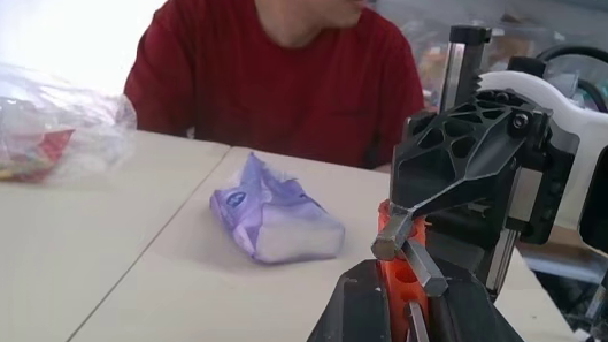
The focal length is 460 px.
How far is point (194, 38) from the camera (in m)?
0.76
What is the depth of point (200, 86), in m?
0.79
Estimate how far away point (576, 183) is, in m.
0.17
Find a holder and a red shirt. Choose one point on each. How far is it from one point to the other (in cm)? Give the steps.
Holder: pixel (393, 304), depth ≈ 7.8 cm
Red shirt: pixel (276, 62), depth ≈ 78.3 cm
Offset in the image plane ≈ 34.4 cm
Depth offset = 78.3 - 7.8 = 70.5 cm
Total distance = √(offset in the image plane² + depth offset²) = √(34.4² + 70.5²) = 78.4 cm
